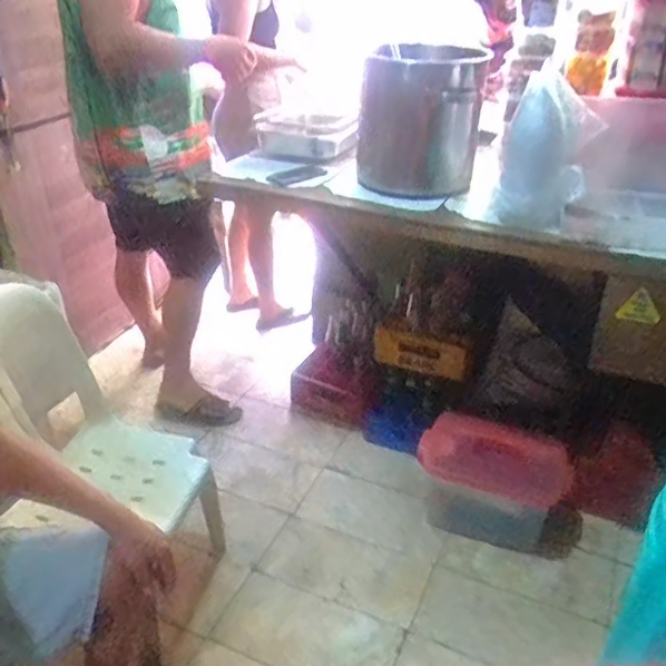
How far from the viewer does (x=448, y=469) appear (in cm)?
159.0

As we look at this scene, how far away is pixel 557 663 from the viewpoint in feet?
4.491

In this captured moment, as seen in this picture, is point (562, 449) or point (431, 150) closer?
point (431, 150)

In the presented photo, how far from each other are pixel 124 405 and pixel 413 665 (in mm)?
1198

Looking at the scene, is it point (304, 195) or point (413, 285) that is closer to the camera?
point (304, 195)

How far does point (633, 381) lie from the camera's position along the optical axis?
1.408 metres

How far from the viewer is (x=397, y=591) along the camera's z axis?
1506mm

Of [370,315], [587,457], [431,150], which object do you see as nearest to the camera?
[431,150]

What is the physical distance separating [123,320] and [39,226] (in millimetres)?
467

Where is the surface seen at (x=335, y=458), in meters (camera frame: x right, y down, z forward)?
(0.008, 0.363, 1.892)

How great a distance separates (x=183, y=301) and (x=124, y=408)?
45.2 centimetres

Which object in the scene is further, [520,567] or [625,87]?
[625,87]

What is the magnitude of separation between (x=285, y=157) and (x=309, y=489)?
89.3 centimetres

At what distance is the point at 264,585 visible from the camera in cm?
152.2

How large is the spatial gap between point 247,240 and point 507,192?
3.871 ft

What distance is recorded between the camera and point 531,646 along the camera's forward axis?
1.382 meters

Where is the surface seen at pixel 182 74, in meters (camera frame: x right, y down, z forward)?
(-0.371, -0.636, 1.601)

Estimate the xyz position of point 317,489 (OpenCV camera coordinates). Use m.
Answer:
(-0.042, 0.433, 1.805)

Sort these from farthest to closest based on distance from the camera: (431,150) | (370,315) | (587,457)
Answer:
(370,315), (587,457), (431,150)

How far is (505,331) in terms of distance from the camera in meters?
1.656

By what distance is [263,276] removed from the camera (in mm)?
2520

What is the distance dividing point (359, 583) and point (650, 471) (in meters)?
0.739

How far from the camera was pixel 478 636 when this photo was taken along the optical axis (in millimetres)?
1406
